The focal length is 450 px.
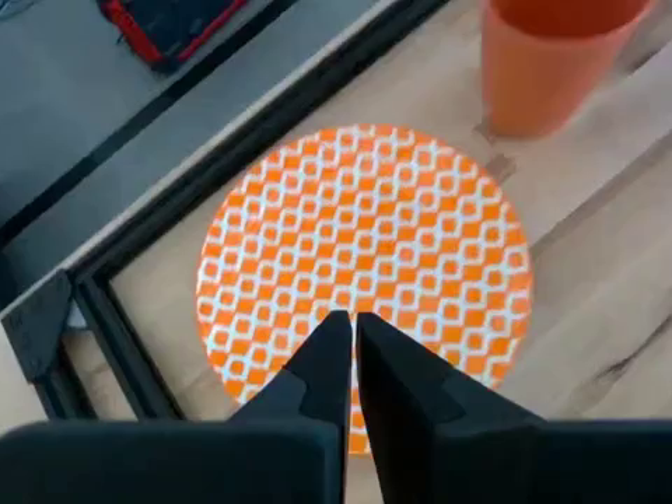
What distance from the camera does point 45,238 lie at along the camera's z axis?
138.8 centimetres

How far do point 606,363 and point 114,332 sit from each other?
31.2cm

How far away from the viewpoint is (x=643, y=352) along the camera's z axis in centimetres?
26.0

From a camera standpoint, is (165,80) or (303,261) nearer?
(303,261)

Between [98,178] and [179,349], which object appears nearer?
[179,349]

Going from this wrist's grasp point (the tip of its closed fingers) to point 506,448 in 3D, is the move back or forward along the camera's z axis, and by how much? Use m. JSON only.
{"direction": "back", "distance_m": 0.067}

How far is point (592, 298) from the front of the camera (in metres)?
0.27

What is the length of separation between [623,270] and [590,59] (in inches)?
4.95

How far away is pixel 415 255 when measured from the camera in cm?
29.5

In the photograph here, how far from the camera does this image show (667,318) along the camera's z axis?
0.861 feet

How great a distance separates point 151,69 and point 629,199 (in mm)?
1513

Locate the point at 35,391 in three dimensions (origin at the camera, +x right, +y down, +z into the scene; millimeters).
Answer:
(-220, 102, 319)

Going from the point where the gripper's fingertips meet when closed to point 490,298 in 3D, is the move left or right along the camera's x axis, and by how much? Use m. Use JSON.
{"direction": "right", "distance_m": 0.086}

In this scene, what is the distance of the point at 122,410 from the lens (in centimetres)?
30.5

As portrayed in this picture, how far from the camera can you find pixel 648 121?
300 mm

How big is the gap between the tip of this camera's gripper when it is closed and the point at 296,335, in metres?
0.19

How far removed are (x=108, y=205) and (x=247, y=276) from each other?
126.5 cm

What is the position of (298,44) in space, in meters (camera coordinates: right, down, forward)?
(-0.120, -0.660, 1.438)

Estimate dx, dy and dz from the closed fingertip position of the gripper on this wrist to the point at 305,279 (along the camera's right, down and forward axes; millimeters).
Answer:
(-26, -2, 193)

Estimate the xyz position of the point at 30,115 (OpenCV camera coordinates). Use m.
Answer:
(-1.092, -0.487, 1.561)

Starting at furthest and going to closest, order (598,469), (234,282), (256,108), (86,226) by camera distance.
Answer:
1. (86,226)
2. (256,108)
3. (234,282)
4. (598,469)

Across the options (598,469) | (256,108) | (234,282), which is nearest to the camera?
(598,469)

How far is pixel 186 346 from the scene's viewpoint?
1.030ft

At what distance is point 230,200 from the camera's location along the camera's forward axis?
321 mm

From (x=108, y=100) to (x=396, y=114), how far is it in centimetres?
148.3

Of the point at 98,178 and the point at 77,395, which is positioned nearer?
the point at 77,395

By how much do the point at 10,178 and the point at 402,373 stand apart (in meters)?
1.82
